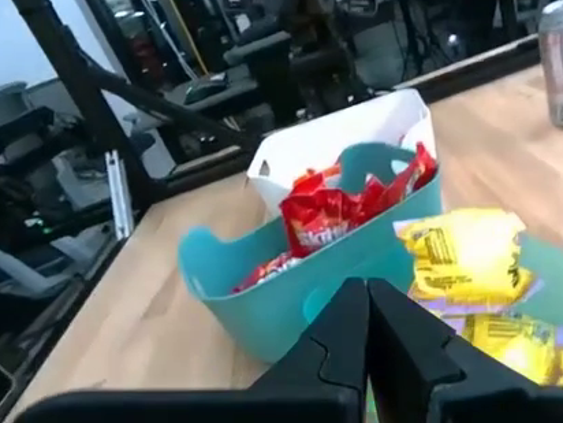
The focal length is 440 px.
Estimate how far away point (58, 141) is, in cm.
76.6
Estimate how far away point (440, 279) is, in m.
0.24
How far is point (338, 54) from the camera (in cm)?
65.1
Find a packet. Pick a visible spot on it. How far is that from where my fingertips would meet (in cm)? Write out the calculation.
Where the fingertips would meet: at (370, 296), depth ≈ 10.9 cm
Packet: at (461, 242), depth ≈ 24.5 cm
Ahead = object depth - fingertip depth = 24.5 - 10.9 = 13.6 cm
Right of the fingertips ≈ 6.3 cm
Down from the fingertips ≈ -0.6 cm
Distance = √(ahead² + right² + down²) = √(13.6² + 6.3² + (-0.6)²) = 15.0 cm
